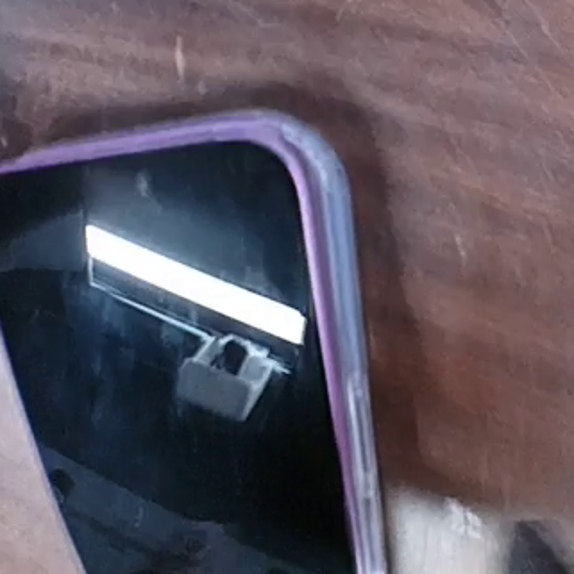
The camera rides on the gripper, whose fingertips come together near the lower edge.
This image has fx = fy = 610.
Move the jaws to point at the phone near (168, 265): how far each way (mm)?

32 left / 42 up

